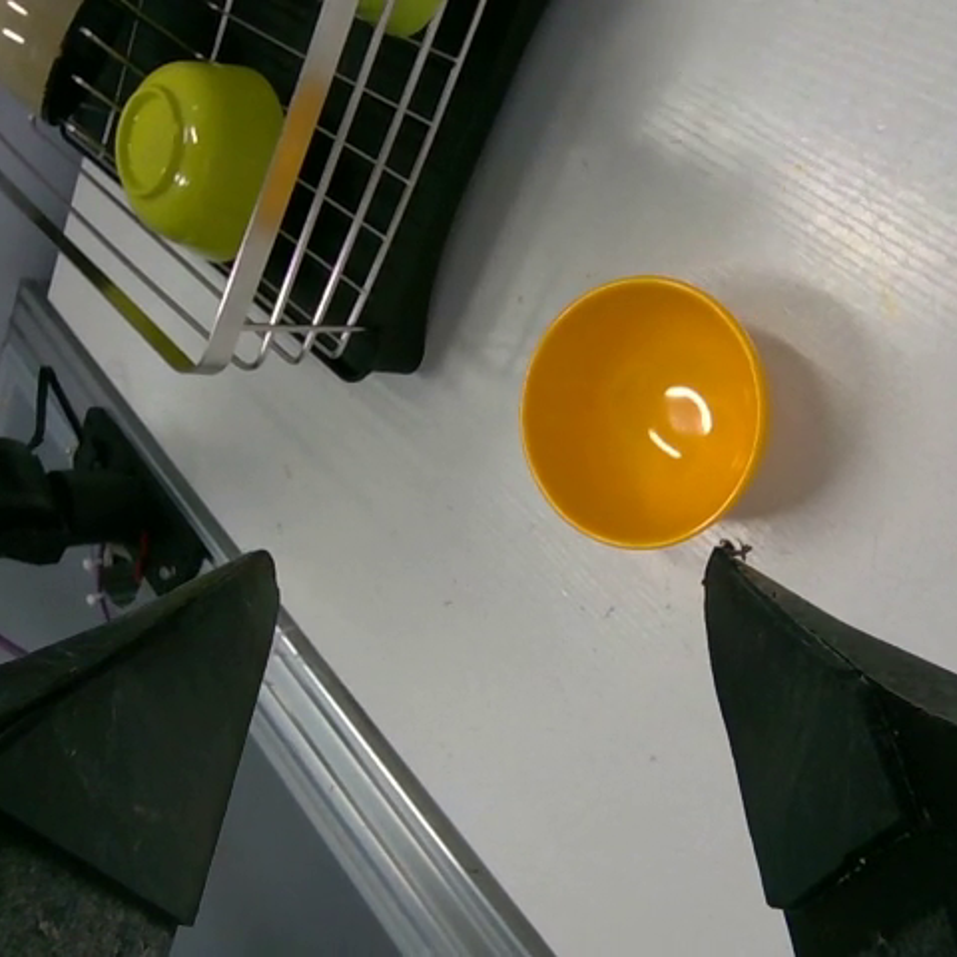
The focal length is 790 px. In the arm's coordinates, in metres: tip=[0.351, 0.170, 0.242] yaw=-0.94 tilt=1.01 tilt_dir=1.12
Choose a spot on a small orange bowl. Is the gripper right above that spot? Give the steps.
Small orange bowl: at (642, 403)
Spot straight below the gripper: (828, 504)
Offset right in the image ≈ -0.077 m
Offset up in the image ≈ 0.044 m
Image right, in the arm's axes = (cos(yaw), sin(yaw)) = (cos(-0.94), sin(-0.94)) = (0.590, -0.808)
Image up, in the arm's axes = (-sin(yaw), cos(yaw)) = (0.808, 0.590)
Move = offset right · image right + offset up · image up = -0.077 · (0.590, -0.808) + 0.044 · (0.808, 0.590) = (-0.010, 0.088) m
New position = tip + move = (0.351, 0.170) + (-0.010, 0.088) = (0.341, 0.258) m
Distance to move = √((-0.010)² + 0.088²) = 0.089 m
Lined up (within 0.02 m)? 0.089 ≥ 0.02, so no
